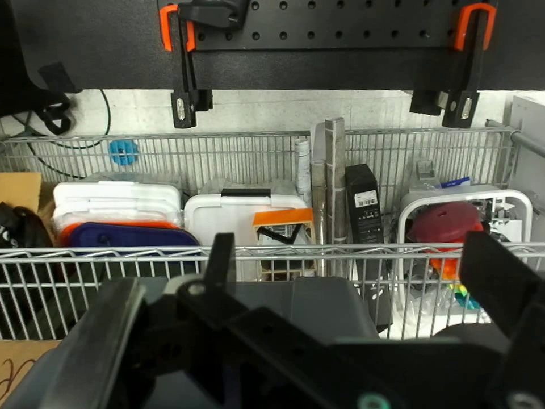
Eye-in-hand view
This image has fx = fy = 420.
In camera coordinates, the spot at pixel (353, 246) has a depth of 54.9 centimeters.
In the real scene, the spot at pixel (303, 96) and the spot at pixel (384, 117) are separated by 22.6 centimeters, point to point.
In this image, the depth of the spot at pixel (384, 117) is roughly 111.9 centimeters.
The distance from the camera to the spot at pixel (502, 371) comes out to 7.5 centimeters.
